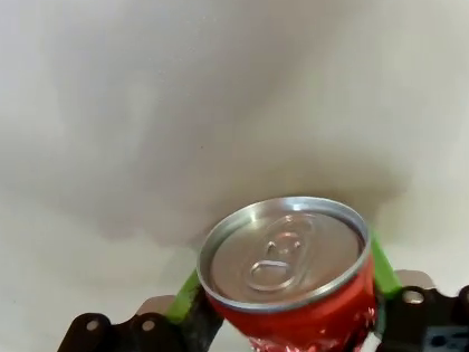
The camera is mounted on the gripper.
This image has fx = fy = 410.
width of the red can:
55 mm
